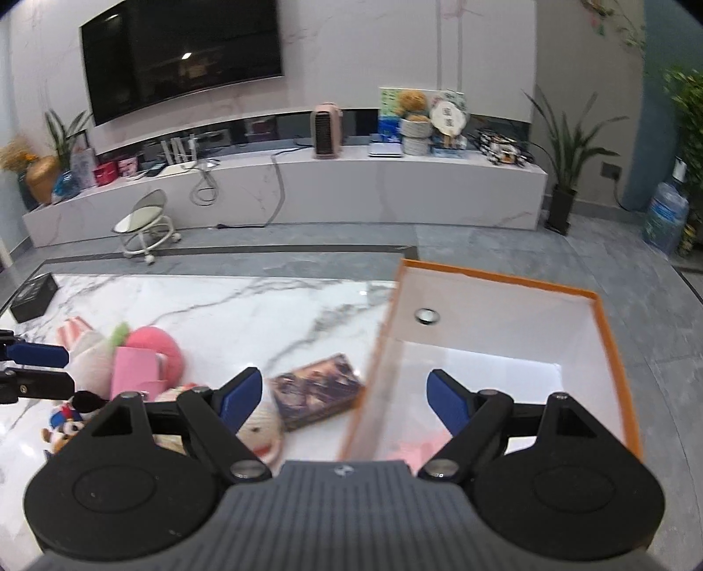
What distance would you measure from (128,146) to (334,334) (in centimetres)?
198.2

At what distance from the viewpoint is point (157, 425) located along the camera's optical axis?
8.4cm

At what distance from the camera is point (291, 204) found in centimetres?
145.8

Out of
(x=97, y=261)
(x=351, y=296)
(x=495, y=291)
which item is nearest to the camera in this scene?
(x=495, y=291)

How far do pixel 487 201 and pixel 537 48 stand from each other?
0.874 meters

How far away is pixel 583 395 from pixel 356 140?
155.0 centimetres

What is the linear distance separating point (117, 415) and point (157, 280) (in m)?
0.533

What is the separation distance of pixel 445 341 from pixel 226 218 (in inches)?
55.74

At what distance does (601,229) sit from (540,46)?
1052 millimetres

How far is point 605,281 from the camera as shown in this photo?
1082 millimetres

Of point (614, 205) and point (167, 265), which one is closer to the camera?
point (167, 265)

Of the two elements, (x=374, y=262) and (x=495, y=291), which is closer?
(x=495, y=291)

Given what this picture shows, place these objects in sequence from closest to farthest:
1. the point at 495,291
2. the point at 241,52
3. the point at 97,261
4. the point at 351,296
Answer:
the point at 495,291 < the point at 351,296 < the point at 241,52 < the point at 97,261

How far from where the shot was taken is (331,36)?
45.53 inches

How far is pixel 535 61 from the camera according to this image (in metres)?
1.085

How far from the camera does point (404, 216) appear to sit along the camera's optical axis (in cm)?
145.0

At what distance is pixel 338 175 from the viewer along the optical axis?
1.355 m

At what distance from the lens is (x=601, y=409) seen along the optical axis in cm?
21.1

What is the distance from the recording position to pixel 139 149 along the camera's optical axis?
1561 mm

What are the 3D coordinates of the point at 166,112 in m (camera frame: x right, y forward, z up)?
(-0.978, 1.408, 1.001)

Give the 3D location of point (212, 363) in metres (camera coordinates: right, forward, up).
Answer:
(-0.164, 0.378, -0.083)

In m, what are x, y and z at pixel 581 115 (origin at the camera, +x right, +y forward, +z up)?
(1.238, 1.201, 0.944)

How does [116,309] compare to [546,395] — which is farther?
[116,309]
